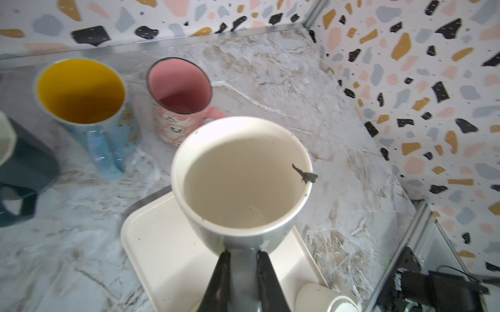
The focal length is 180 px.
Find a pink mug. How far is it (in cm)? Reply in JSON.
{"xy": [179, 87], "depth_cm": 28.6}
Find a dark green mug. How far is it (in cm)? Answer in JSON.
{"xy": [39, 165], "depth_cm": 20.5}
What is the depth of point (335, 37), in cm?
62.0
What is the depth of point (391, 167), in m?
0.652
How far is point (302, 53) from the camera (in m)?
0.574
